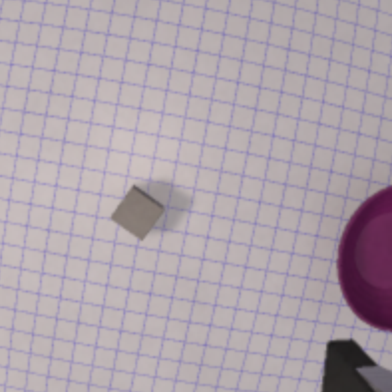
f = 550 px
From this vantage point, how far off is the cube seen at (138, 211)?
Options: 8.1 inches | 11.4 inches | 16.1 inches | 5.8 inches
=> 16.1 inches
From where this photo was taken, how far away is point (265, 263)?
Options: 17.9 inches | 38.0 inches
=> 17.9 inches
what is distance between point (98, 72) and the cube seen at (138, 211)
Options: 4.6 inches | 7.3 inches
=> 4.6 inches
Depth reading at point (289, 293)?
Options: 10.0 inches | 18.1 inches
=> 18.1 inches
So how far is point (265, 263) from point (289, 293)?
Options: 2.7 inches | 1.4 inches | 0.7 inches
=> 1.4 inches
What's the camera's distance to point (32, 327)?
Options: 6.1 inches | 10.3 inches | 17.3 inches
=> 17.3 inches
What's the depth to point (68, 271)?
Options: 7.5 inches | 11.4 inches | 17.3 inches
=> 17.3 inches
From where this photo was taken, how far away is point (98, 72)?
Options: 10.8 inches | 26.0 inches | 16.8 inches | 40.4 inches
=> 16.8 inches
